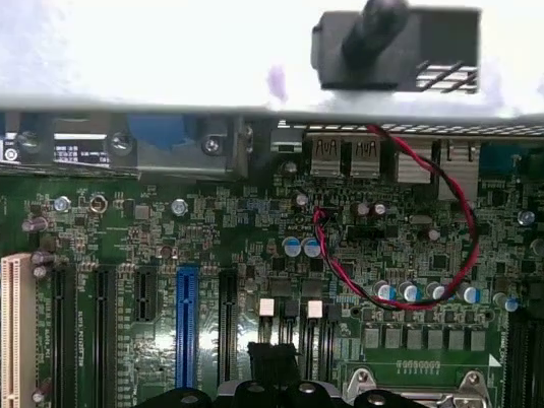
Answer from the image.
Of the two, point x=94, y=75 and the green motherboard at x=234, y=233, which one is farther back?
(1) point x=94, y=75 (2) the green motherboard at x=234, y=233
(2)
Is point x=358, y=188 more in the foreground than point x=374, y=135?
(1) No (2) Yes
(1)
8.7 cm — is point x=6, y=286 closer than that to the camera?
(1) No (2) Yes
(1)
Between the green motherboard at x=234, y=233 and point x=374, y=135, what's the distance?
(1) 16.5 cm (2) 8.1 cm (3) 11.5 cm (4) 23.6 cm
(2)
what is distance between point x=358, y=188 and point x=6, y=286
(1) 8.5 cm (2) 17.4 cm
(2)
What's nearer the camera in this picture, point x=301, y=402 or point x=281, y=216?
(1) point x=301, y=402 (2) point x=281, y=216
(1)
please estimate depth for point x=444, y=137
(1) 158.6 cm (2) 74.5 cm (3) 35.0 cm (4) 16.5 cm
(4)
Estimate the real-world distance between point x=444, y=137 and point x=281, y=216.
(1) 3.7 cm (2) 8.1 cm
(2)
